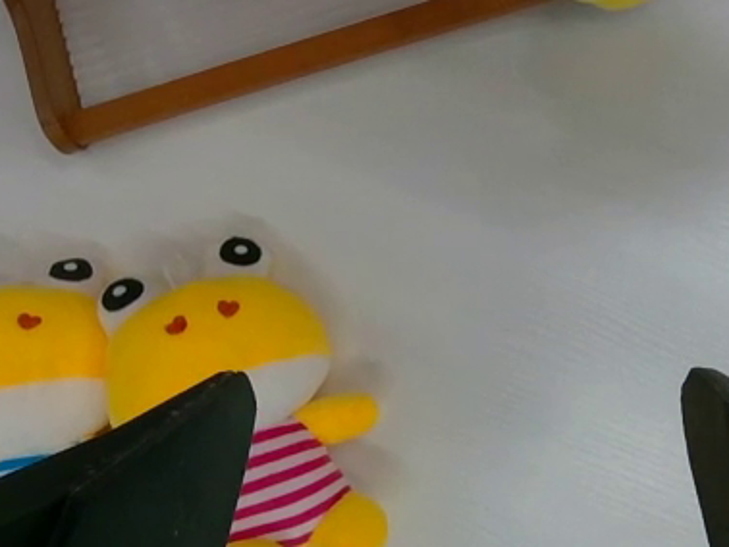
**Please report the distance between the lens and the surface at (558,538). (Unit: mm) Number only.**
432

**Where in the image do you see a pink-striped shirt, and how far from the camera (in mm)?**
(288,482), 403 mm

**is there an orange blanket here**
Nope.

**Find the depth of the white tabletop located at (604,272). (Unit: mm) Number only.**
446

**Judging by depth only, is the surface at (251,303) nearer to the viewer than the surface at (404,79)?**
Yep.

